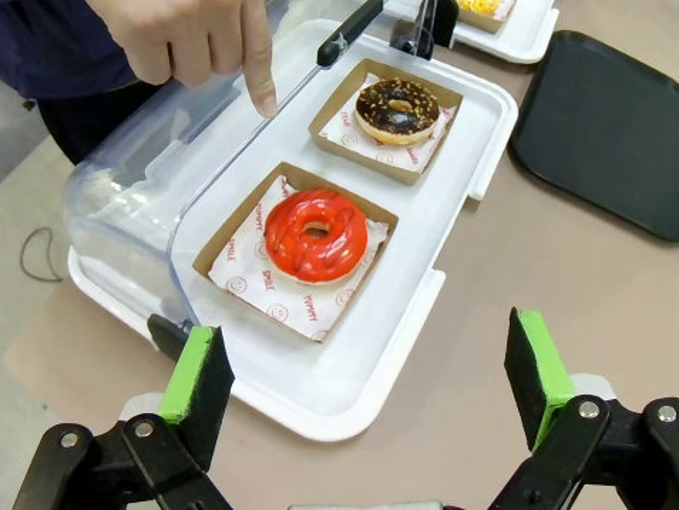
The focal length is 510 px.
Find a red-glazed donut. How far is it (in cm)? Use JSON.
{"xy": [313, 257], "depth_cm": 43.2}
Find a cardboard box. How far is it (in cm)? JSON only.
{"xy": [449, 97], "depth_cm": 59.0}
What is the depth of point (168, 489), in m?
0.08
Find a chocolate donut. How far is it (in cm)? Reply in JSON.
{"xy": [399, 111], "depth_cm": 55.7}
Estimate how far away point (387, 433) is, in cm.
38.0
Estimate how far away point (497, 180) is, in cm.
54.9
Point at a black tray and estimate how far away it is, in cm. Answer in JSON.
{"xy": [607, 126], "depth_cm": 61.8}
